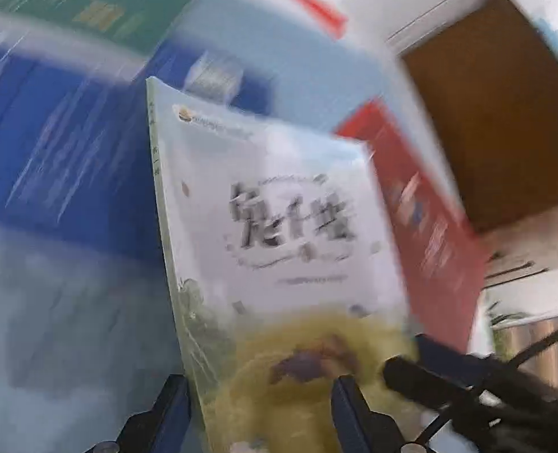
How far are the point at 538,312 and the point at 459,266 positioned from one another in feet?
4.896

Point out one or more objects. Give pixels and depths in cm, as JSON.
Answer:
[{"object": "rabbit book", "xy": [293, 232], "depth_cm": 18.7}]

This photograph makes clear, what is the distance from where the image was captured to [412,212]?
0.294 m

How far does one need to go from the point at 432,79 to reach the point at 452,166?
16.9cm

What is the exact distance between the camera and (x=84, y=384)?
4.35 inches

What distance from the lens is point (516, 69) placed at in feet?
1.341

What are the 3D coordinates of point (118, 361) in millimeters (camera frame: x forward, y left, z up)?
(122, 64, -52)

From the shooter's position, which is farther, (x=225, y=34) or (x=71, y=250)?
(x=225, y=34)

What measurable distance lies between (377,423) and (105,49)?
220 mm

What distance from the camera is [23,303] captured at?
4.24 inches

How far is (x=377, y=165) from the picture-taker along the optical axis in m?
0.288

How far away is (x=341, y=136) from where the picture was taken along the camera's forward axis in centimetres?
27.2

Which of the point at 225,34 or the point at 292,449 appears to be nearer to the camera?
the point at 292,449

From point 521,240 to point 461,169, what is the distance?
198 mm

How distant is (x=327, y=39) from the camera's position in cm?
34.9

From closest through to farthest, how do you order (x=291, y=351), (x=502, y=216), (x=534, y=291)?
(x=291, y=351) → (x=502, y=216) → (x=534, y=291)

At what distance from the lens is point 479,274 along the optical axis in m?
0.348

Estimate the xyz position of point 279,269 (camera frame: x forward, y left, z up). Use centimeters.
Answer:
(17.2, 0.0, -2.1)
